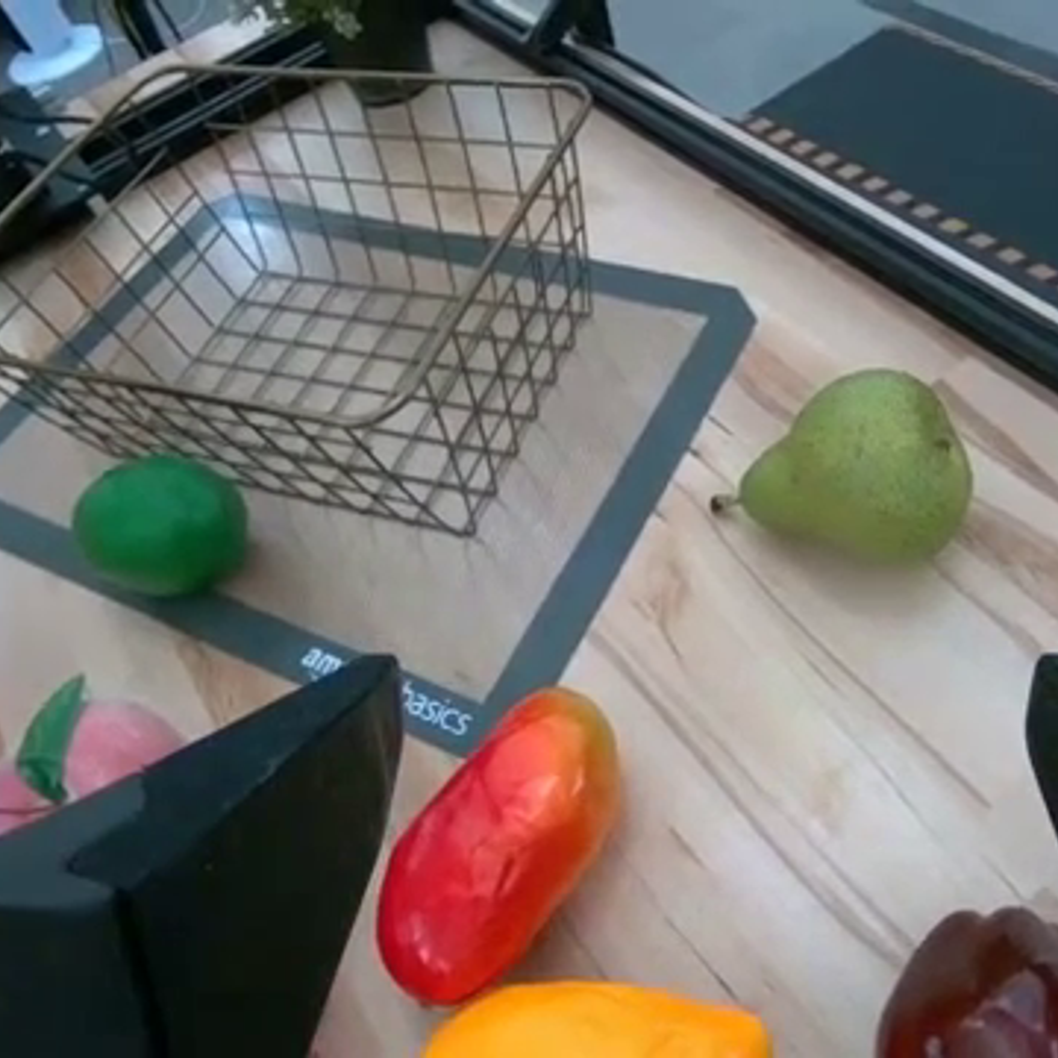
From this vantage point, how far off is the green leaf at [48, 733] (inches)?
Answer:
13.7 in from the camera.
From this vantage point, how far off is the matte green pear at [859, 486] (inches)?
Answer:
14.8 in from the camera.
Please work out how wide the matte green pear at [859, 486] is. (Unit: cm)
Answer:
Close to 7.7 cm.
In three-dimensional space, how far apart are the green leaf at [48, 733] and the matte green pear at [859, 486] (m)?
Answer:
Close to 0.317 m.
